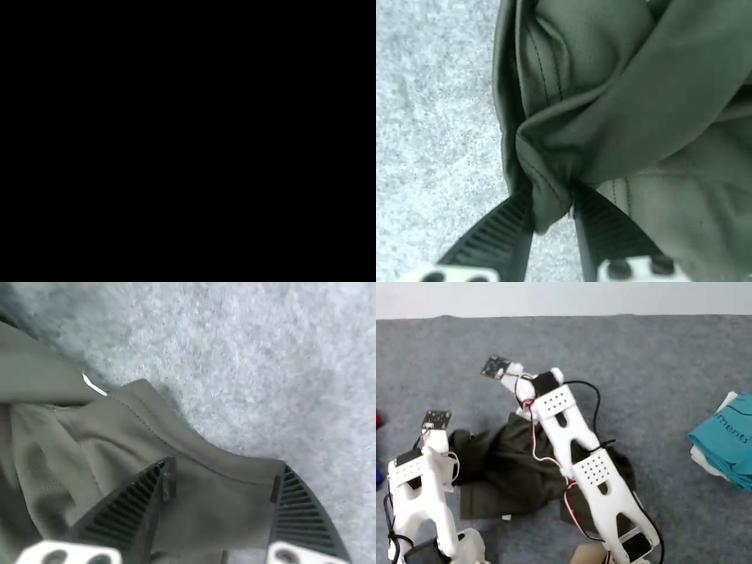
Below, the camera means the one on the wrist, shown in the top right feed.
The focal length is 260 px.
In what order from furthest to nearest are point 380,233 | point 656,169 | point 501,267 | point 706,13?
point 380,233, point 656,169, point 706,13, point 501,267

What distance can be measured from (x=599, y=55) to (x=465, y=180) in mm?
92

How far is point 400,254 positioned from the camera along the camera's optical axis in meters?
0.157

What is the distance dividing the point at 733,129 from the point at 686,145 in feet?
0.067

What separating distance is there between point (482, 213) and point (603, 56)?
10.3 cm

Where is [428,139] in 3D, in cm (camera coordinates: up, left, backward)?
(0.1, 6.8, -13.4)

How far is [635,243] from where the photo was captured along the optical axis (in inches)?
3.48

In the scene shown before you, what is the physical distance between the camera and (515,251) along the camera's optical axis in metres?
0.088

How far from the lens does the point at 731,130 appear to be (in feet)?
0.388

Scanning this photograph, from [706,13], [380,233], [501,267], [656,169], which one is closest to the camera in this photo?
[501,267]

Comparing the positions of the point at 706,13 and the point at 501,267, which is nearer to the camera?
the point at 501,267

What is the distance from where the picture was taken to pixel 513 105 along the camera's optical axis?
0.120 meters

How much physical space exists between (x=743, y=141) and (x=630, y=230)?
0.069 meters

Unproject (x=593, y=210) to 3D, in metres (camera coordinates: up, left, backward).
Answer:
(-0.027, -0.012, -0.107)

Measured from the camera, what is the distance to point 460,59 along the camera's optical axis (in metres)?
0.122

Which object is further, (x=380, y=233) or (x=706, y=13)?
(x=380, y=233)

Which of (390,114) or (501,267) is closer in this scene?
(501,267)

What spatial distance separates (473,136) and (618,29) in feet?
0.274

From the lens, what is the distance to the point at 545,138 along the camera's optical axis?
0.398 feet

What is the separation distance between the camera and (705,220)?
5.13 inches

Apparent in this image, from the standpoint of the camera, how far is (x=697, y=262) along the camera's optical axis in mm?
135

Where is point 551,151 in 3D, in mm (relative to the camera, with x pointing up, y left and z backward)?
(-4, 5, -123)

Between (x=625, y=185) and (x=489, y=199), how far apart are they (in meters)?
0.072
